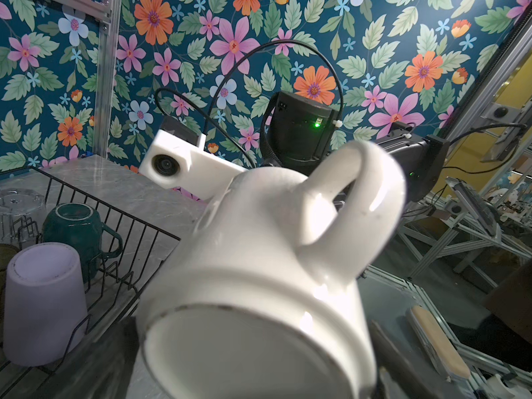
Input: Toward the white mug at x=250, y=315: must the dark green mug at x=72, y=226 shift left or right in the frame?
Output: right
Input: which way vertically in the image should the gripper go to back away from the white mug at x=250, y=315, down or up?
Output: down
Input: The gripper should back off from the lilac matte tumbler; which way should it move sideways?
Output: right
Input: Is the dark green mug at x=72, y=226 farther from or closer to the camera than the white mug at x=250, y=315? State which.
Output: farther
Input: Looking at the lilac matte tumbler, would the white mug at x=250, y=315 have to come closer to the camera or go farther from it to end up there?
Output: farther
